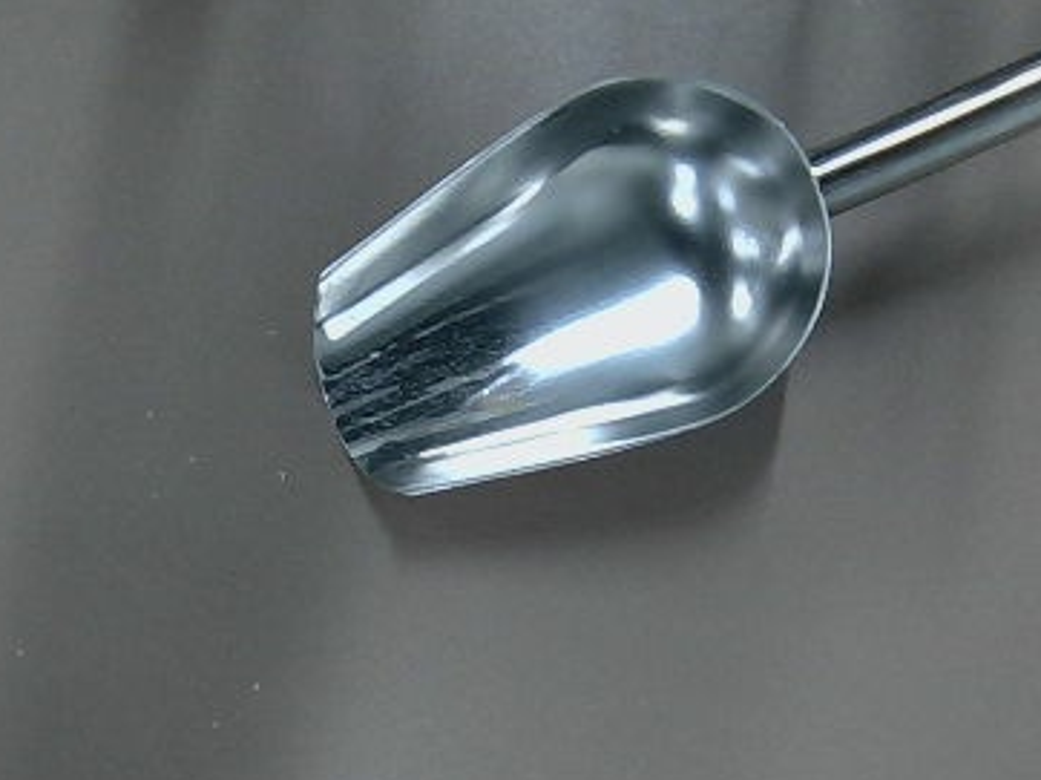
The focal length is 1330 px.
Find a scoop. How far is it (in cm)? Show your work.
Location: (582, 289)
Endpoints: (317, 368), (1015, 135)
Size in the image = √((1015 − 317)² + (368 − 135)²) = 736 px
Real size ≈ 20.0 cm
Distance = focal length × real size / size in the image = 1330 × 20.0 / 736 = 36.1 cm
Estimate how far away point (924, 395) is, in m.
0.394
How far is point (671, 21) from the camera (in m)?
0.404
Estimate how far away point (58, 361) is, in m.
0.399
